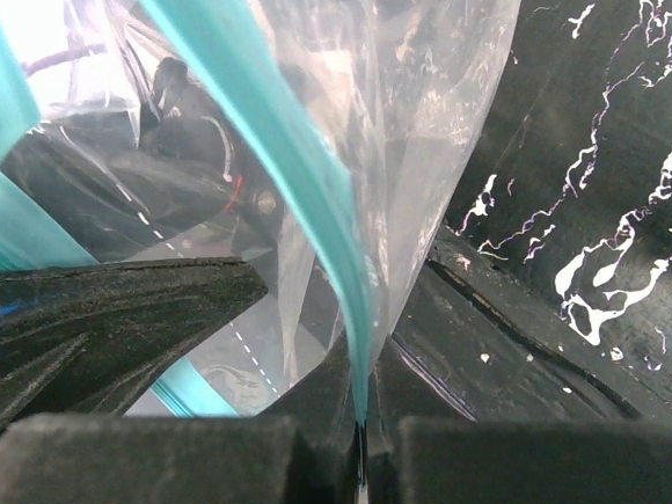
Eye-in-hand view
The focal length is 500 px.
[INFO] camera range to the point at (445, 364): 33.2 cm
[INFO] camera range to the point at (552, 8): 24.8 cm
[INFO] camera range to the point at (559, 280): 26.8 cm
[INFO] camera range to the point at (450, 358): 32.9 cm
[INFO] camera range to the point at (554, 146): 25.9 cm
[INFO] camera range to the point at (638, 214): 23.5 cm
